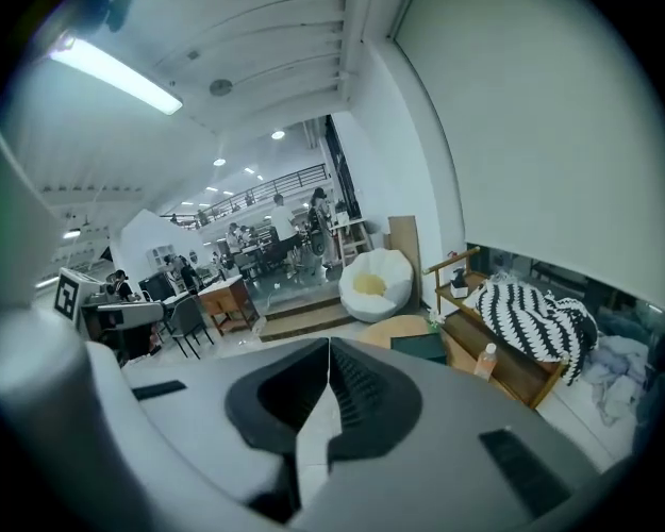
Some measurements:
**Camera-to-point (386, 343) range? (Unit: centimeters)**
About 83.6 centimetres

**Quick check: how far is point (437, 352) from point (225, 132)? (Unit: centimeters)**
About 318.8 centimetres

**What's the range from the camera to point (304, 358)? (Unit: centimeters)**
About 8.7 centimetres

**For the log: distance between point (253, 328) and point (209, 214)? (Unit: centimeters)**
About 345.6 centimetres

